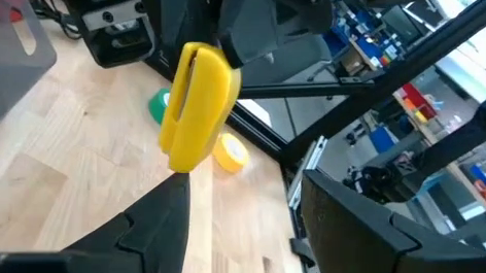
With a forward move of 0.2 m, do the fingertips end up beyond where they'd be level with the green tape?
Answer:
no
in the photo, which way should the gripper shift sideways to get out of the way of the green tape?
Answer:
right
